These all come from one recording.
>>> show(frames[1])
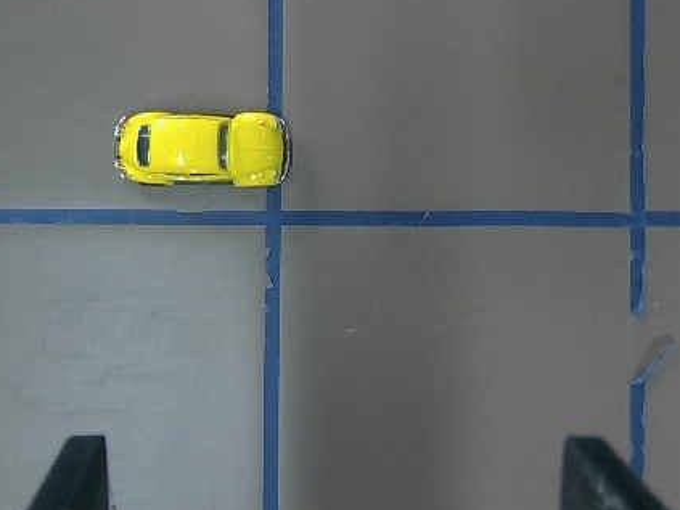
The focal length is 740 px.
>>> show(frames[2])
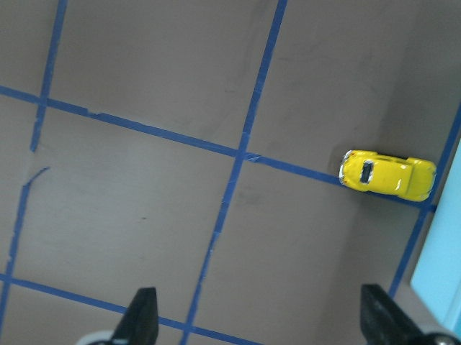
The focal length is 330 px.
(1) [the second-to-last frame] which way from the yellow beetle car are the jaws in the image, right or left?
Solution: right
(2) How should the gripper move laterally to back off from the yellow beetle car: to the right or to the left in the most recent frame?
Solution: left
